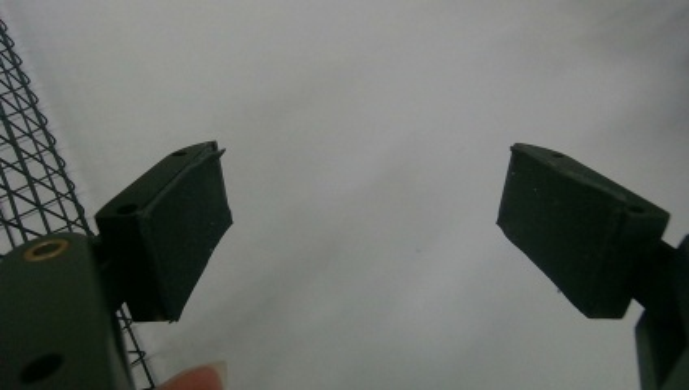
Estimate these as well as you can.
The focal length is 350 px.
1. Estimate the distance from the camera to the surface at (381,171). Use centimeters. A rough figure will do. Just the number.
17
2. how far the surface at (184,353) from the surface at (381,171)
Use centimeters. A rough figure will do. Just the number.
11
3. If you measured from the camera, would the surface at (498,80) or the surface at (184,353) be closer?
surface at (184,353)
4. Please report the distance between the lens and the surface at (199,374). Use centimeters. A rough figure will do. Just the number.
13
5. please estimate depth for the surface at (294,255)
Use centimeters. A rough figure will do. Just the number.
15
